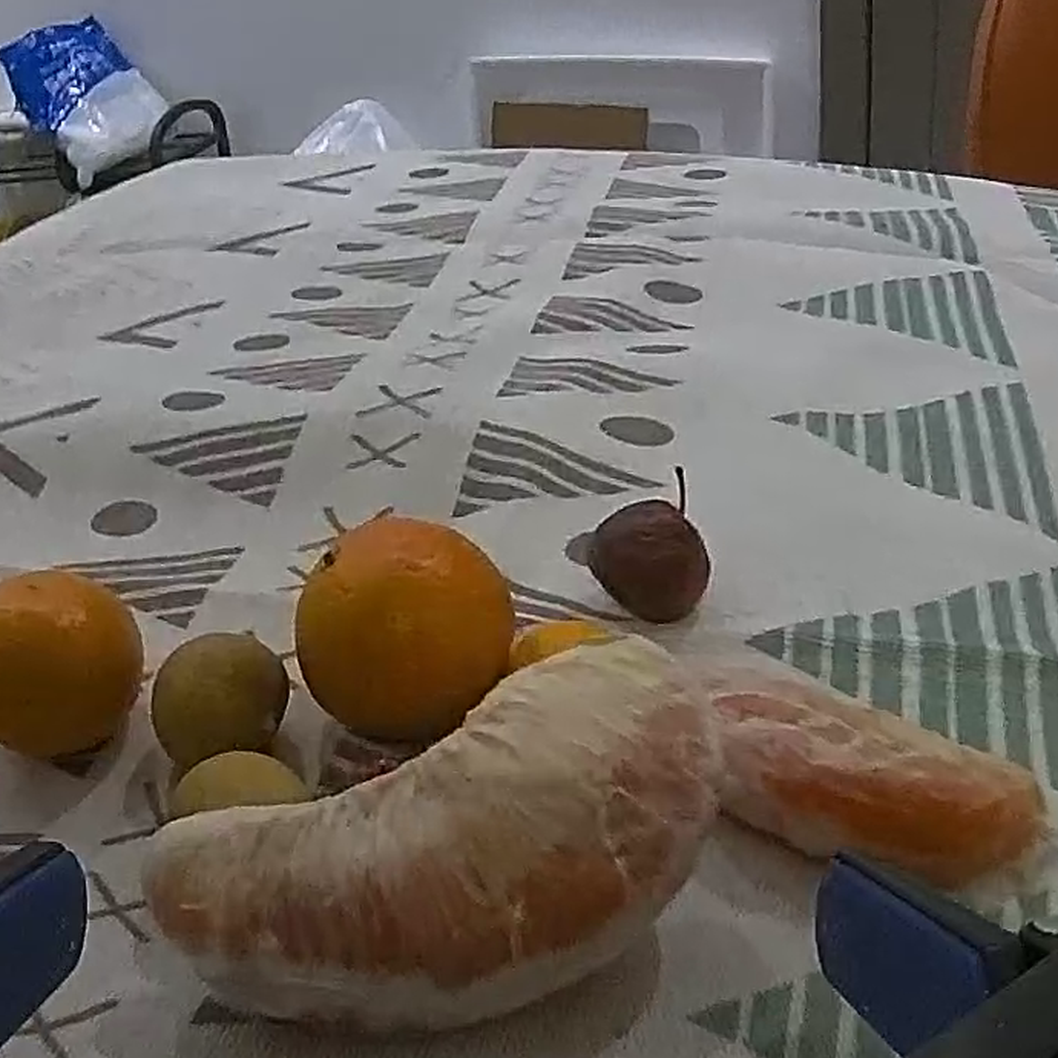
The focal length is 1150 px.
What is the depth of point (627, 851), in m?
0.158
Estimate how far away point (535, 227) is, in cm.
42.8
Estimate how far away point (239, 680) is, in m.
0.207
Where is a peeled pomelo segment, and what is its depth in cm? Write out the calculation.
Pixel: (509, 857)
Opposite edges: (202, 978), (718, 753)
Apparent size = √((718 - 202)² + (978 - 753)²) = 563 px
True size ≈ 8.3 cm
Depth = focal length · true size / apparent size = 1150 · 8.3 / 563 = 17.0 cm
